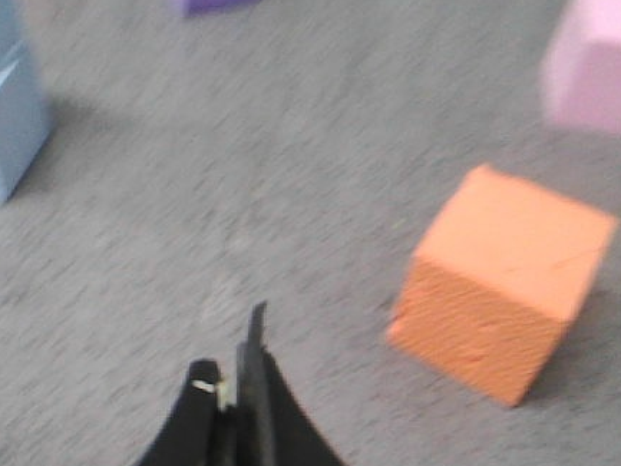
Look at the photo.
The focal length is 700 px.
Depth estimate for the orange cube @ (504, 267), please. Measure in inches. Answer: roughly 10.6 inches
